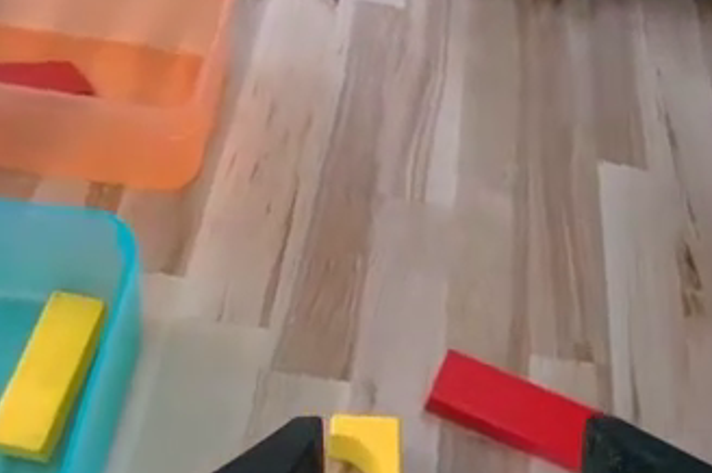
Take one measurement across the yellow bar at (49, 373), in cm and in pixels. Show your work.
Physical span ≈ 7.5 cm
Edge pixels: (14, 456), (83, 296)
Span in the image = √((83 − 14)² + (456 − 296)²) = 174 px
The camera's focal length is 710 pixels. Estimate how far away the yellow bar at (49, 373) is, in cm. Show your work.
Distance = focal length × physical span / span in the image = 710 × 7.5 / 174 = 30.6 cm
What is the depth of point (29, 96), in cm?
31.5
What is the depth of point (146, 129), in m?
0.333
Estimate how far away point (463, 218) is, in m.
0.397
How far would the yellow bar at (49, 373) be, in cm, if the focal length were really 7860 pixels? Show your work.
Distance = focal length × physical span / span in the image = 7860 × 7.5 / 174 = 338.8 cm
